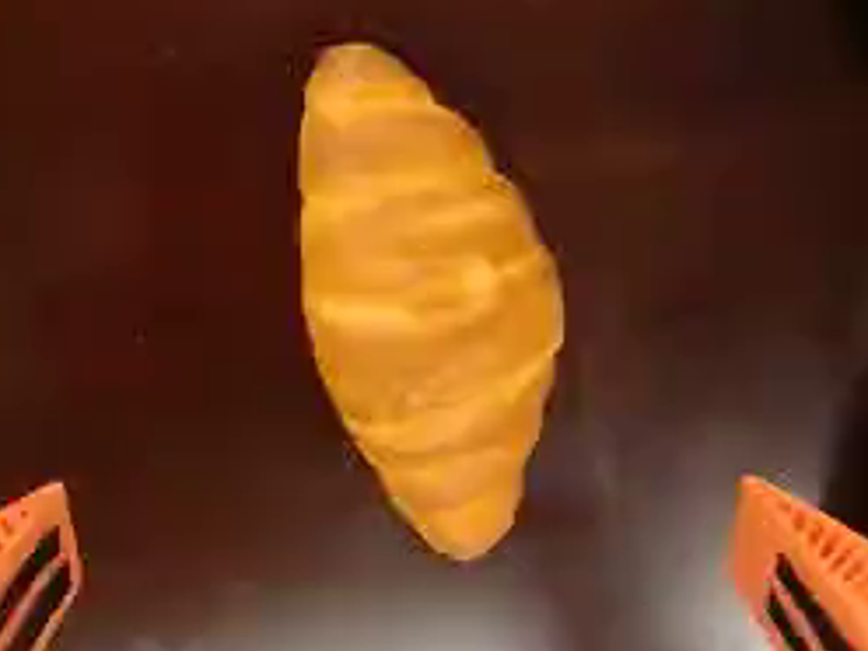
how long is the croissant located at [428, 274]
around 13.0cm
